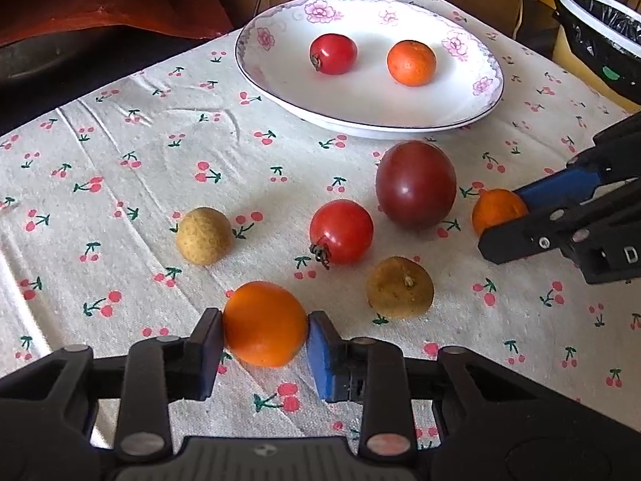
After img = np.fliplr(img), which side of the brown longan located at column 399, row 287 is the paler longan located at column 204, row 236 on, left or right? Return JSON.
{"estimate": "right"}
Between the claim that the paler longan located at column 204, row 236 is further left than the brown longan located at column 399, row 287 and the claim that the brown longan located at column 399, row 287 is further left than the paler longan located at column 204, row 236, which is mistaken, the second claim or the first claim? Return JSON.
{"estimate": "the second claim"}
